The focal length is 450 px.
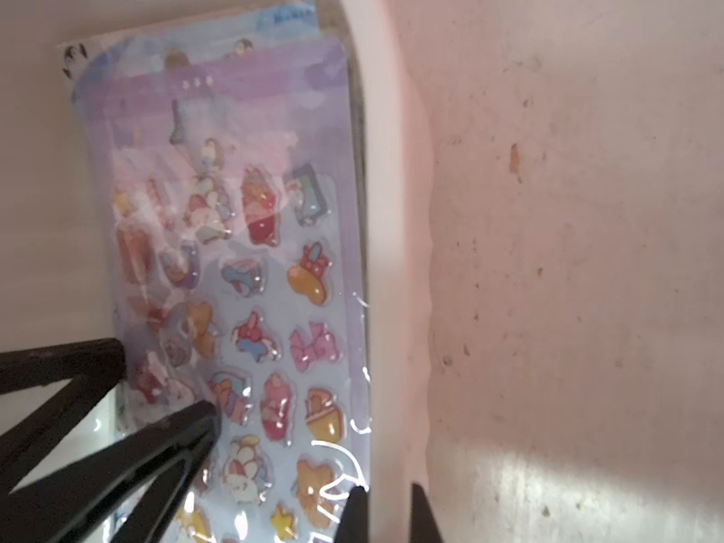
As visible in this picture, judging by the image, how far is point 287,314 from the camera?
5.38 inches

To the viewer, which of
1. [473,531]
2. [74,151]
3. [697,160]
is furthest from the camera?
[74,151]

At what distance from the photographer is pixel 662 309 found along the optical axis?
10.8 cm

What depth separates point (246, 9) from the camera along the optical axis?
0.12 meters

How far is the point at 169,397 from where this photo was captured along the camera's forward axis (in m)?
0.16

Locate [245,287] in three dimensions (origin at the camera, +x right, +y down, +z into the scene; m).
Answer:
(-0.035, 0.004, 0.140)

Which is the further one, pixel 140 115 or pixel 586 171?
pixel 140 115

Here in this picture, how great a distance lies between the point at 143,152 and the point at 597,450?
0.15 metres

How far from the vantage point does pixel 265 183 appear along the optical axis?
12.9 centimetres

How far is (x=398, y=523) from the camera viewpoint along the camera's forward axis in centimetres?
7.7

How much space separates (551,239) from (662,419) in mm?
49

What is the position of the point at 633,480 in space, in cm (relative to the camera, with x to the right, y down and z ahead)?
(7.0, 5.0, 11.5)

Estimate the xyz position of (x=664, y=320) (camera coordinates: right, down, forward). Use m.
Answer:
(0.074, 0.011, 0.108)

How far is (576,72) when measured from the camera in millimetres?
109

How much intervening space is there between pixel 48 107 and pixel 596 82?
0.16 metres

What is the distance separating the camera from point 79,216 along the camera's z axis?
0.527 feet

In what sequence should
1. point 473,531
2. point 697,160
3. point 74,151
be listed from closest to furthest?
1. point 697,160
2. point 473,531
3. point 74,151

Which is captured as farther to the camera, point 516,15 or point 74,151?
point 74,151

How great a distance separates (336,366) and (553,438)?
2.46 inches

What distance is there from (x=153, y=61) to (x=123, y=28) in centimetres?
1.4

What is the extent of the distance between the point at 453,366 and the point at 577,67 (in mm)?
81

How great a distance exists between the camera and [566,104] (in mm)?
111
